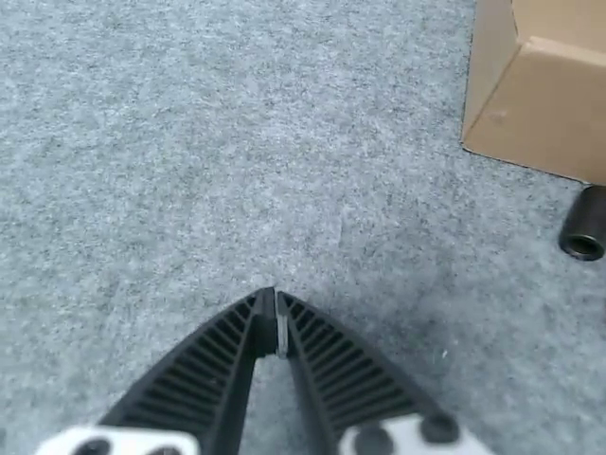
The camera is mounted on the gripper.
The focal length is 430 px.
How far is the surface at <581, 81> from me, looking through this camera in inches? It's about 7.3 in away.
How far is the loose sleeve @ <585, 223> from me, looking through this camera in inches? It's about 7.8 in away.
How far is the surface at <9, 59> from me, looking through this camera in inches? It's about 9.5 in away.
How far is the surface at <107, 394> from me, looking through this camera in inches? It's about 6.4 in away.
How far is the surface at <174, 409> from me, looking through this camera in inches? It's about 3.2 in away.
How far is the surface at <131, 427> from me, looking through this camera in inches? It's about 3.0 in away.
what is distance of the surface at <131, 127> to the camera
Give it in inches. About 8.8 in from the camera.
